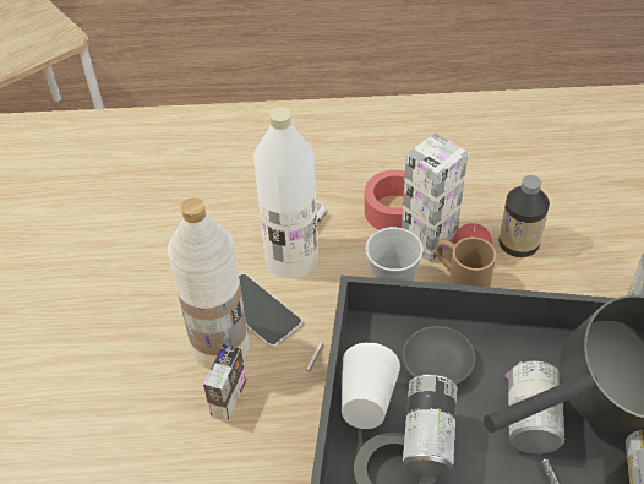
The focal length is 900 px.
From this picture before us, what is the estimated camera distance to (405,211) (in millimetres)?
1442

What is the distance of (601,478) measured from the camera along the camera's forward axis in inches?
47.65

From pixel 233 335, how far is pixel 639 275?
0.61m

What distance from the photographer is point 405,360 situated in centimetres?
132.0

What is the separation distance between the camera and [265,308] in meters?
1.41

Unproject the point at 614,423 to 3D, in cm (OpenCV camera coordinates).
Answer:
(39.0, 24.2, 118.6)

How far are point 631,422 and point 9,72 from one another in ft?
6.57

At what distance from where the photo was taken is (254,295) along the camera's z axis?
142.8 cm

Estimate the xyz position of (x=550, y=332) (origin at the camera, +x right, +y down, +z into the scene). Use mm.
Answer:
(352, 140, 1372)

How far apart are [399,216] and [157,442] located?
1.749ft

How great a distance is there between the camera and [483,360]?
1341 mm

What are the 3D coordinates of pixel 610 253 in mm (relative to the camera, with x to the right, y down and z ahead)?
(479, 18, 1478)

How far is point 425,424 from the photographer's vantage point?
1.17m

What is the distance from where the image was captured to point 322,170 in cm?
162.3

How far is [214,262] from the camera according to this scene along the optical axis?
1.17m
